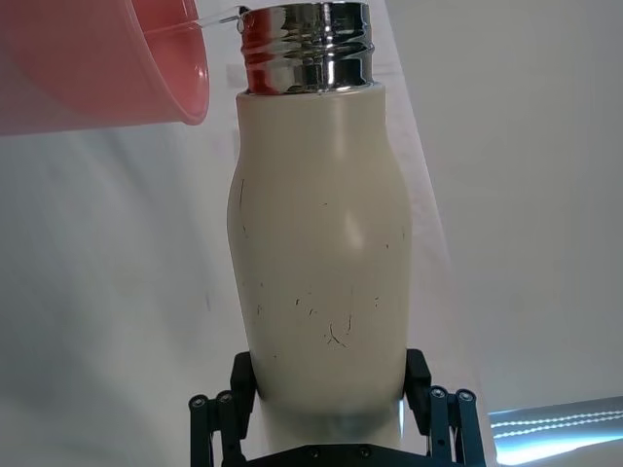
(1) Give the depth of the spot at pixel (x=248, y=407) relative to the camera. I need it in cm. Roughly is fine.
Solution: approx. 15 cm
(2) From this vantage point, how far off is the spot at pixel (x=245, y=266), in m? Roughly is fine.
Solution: approx. 0.13 m
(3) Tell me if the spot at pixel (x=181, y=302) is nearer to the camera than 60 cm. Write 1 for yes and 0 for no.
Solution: 1
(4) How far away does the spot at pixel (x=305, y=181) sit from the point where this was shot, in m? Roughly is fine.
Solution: approx. 0.11 m
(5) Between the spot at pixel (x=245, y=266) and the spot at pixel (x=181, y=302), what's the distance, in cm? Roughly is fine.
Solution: approx. 20 cm
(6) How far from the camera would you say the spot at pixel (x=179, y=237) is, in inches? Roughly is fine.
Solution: approx. 13 in
